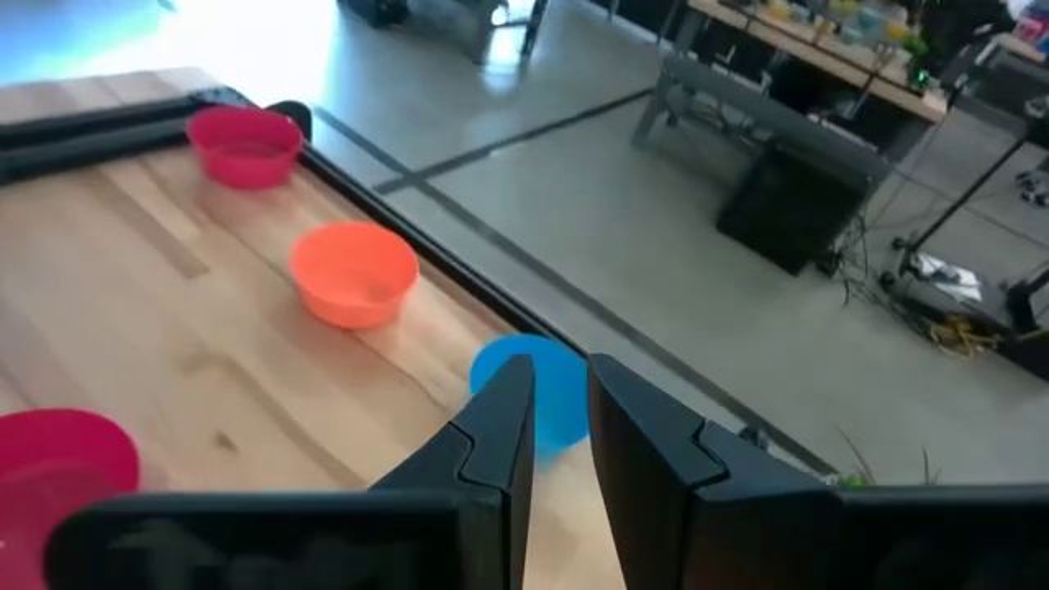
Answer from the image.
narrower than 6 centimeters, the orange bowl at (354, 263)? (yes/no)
No
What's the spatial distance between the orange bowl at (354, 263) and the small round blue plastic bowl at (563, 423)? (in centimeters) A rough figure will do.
27
